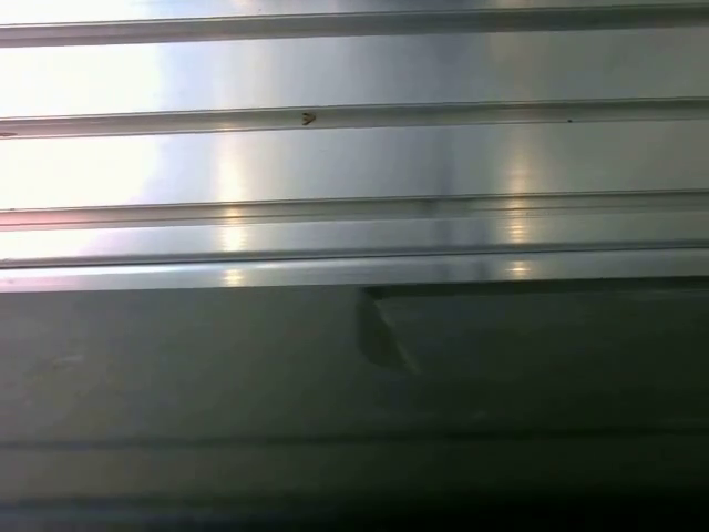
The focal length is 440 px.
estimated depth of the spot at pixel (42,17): 18.8cm.
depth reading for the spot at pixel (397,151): 19.8cm.
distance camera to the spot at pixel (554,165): 19.9cm.
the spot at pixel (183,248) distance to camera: 20.7cm.
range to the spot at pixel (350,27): 18.9cm.
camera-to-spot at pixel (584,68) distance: 18.9cm.
